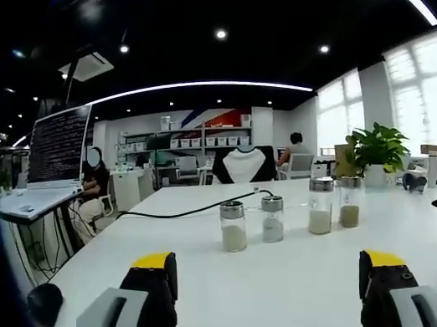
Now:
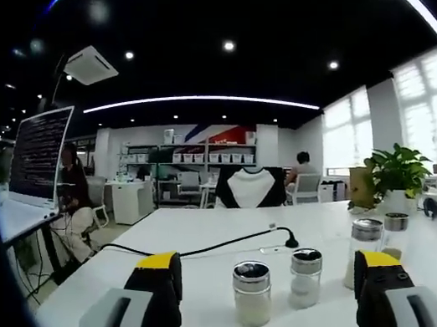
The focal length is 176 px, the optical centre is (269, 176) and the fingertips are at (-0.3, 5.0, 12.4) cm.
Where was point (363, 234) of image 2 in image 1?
[318, 186]
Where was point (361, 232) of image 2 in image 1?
[316, 184]
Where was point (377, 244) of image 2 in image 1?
[331, 197]
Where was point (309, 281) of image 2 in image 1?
[275, 218]
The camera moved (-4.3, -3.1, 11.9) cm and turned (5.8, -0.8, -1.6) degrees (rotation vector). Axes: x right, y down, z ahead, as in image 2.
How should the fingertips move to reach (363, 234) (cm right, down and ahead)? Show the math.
Same point in image 1: (318, 186)
Lens distortion: too large to triangulate
Depth: about 23.6 cm
Right of the camera: about 14.8 cm
Down from the camera: about 9.1 cm
Offset = (right, down, depth) - fingertips = (14.8, 9.1, 23.6) - (-0.3, 5.0, 12.4) = (15.1, 4.1, 11.2) cm
Would closing now pinch that exact spot? no
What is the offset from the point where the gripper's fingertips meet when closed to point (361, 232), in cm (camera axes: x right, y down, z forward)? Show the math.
Same point in image 1: (316, 184)
Lens distortion: too large to triangulate
Depth: about 24.0 cm
Right of the camera: about 14.5 cm
Down from the camera: about 8.8 cm
Offset = (right, down, depth) - fingertips = (14.5, 8.8, 24.0) - (-0.3, 5.0, 12.4) = (14.8, 3.8, 11.6) cm
Would closing now pinch that exact spot? no
